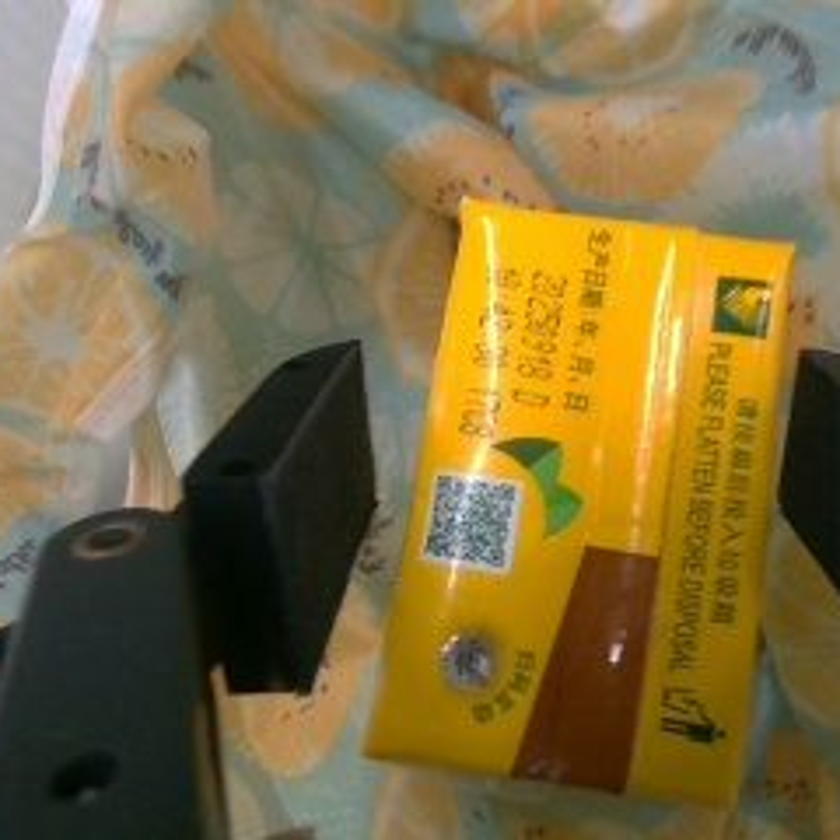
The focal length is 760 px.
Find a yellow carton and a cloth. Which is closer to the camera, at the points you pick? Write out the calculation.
Yellow carton: pixel (568, 670), depth ≈ 8.0 cm
Cloth: pixel (274, 131), depth ≈ 14.4 cm
Compare the depths: 8.0 < 14.4
Closer: yellow carton
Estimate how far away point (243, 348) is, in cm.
16.3
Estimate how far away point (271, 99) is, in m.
0.14
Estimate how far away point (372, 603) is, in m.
0.14
